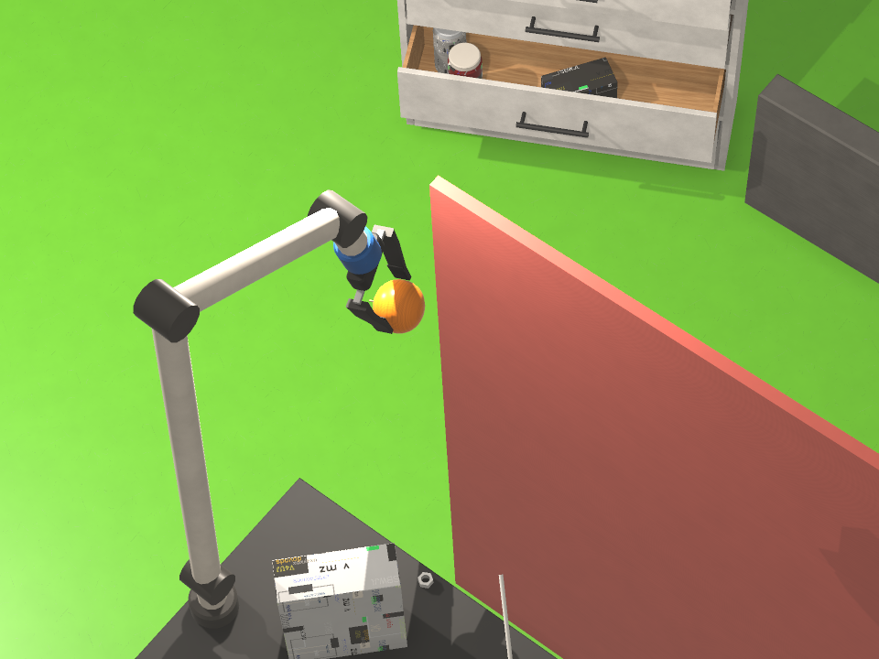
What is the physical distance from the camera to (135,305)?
2874 mm

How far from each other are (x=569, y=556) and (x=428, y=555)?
0.543 m

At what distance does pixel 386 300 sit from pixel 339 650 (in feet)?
1.620

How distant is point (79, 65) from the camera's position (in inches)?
204.92

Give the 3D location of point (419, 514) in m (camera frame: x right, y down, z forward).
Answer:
(-0.037, 0.346, 4.633)

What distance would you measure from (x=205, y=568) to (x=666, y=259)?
1780mm

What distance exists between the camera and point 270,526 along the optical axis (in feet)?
11.734

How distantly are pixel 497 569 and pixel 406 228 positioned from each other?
88.3cm

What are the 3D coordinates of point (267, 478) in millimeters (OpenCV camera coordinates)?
(-324, 281, 4683)

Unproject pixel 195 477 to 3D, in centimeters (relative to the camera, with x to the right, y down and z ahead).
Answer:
(-31.1, 18.9, 316.7)

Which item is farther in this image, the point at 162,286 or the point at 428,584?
the point at 428,584

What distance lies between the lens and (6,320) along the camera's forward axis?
4.884 m

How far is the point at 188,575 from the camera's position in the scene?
134.45 inches

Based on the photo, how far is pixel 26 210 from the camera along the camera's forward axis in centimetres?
501.8

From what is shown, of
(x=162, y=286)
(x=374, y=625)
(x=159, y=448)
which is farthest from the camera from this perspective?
(x=159, y=448)

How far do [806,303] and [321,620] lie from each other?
5.844 feet

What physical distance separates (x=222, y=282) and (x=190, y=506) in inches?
16.07

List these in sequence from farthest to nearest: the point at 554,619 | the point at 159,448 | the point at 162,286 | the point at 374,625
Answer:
the point at 159,448, the point at 554,619, the point at 374,625, the point at 162,286

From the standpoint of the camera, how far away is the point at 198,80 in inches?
203.73

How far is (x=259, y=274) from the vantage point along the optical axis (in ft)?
9.861

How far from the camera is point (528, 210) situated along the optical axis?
497.7cm

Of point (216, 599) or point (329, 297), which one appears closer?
point (216, 599)
